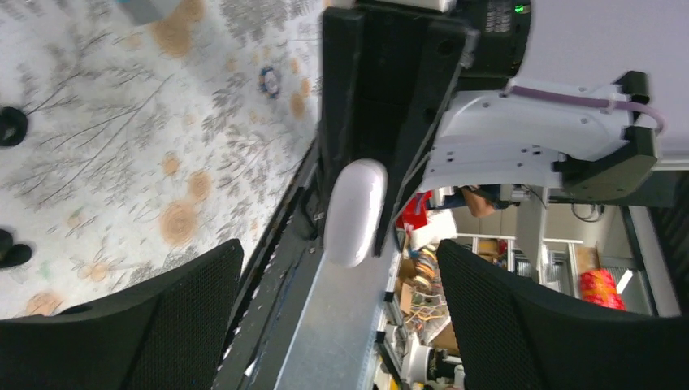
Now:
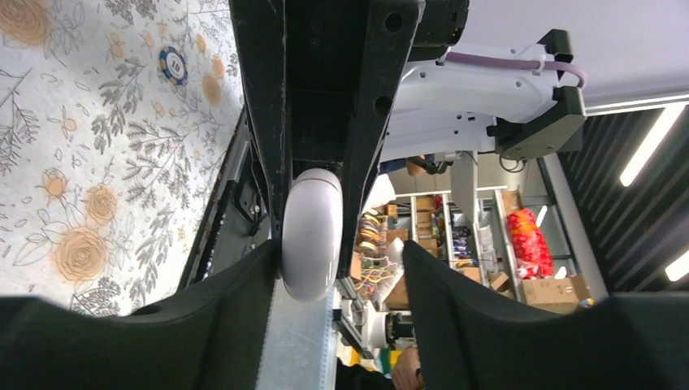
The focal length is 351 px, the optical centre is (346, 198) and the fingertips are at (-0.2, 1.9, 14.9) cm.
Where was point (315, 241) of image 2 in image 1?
[356, 207]
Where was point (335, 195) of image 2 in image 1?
[380, 179]
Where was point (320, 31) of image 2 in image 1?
[388, 52]
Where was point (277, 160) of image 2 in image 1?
[335, 149]
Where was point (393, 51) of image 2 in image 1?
[443, 71]
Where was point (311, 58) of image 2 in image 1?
[378, 75]
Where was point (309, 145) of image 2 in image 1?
[367, 149]
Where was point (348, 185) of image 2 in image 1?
[393, 176]
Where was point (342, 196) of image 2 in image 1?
[386, 182]
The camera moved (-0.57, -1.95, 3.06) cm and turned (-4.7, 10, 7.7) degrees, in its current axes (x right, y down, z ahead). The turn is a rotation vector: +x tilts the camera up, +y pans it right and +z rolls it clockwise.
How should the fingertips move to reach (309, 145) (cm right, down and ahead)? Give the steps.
Same point in image 1: (367, 149)
Lens distortion: small
Corrected for the turn = (367, 149) rotated by (4.7, -10, -7.7) degrees = (297, 121)
Shift in y = 121 − 145 = -24 px
Pixels from centre = 121 − 198 = -77 px
Depth = (focal length × move down − pixels from centre × move ahead) / shift = (351 × (-1.95) − (-77) × 3.06) / (-24) = (-684.45 − (-235.62)) / (-24) = -448.83 / (-24) = 18.7 cm
Right of the camera = (x − centre x) × depth / focal length = (309 − 346) × 18.7 / 351 = -2.0 cm
Down from the camera = (y − centre y) × depth / focal length = (145 − 198) × 18.7 / 351 = -2.8 cm
From the fingertips = (right, down, depth) − fingertips = (-2.0, -2.8, 18.7) − (-0.2, 1.9, 14.9) = (-1.8, -4.7, 3.8) cm
Between the fingers? no
